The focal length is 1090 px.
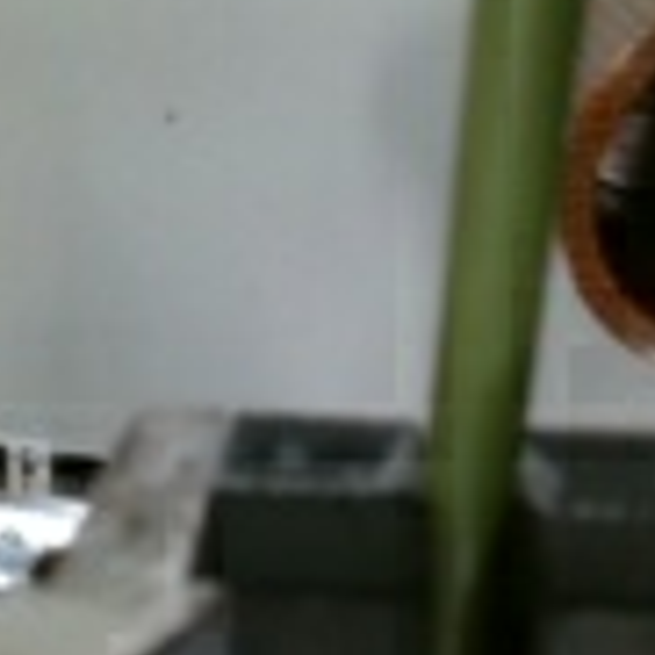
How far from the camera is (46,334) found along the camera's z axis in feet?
1.407

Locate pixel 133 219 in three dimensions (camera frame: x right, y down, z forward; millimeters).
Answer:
(-70, -39, 405)

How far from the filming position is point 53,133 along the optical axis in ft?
1.294

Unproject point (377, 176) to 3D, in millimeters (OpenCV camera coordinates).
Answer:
(18, -54, 387)

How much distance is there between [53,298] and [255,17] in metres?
0.132

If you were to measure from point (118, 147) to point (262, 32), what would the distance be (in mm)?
67

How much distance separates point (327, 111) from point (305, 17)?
0.032 metres

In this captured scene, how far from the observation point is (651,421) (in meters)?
0.418

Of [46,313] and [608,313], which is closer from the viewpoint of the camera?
[608,313]

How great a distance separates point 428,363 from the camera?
417mm

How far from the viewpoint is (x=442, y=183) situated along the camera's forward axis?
386 mm

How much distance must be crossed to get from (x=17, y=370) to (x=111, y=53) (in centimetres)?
13.2

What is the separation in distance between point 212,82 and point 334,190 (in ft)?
0.182

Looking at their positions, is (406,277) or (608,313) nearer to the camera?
(608,313)

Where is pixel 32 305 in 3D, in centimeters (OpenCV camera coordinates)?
(-11.1, -0.8, 42.4)

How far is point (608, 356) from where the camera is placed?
409 mm

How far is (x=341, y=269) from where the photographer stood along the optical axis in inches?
15.90

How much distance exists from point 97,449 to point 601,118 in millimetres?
285

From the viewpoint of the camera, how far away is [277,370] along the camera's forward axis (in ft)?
1.395

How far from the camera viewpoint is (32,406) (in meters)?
0.444
